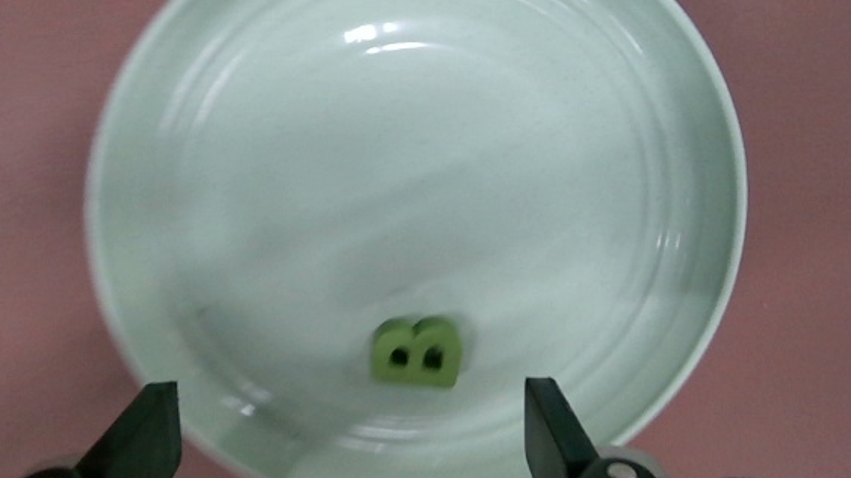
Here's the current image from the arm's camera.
The sideways correction needed to align the end effector with the mint green plate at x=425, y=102 is 0.022 m right.
Counting only the direction the gripper points, the mint green plate is ahead of the jaw tips by 0.034 m.
The up/down move of the end effector in its own frame that lines it up with the mint green plate is 0.080 m up.
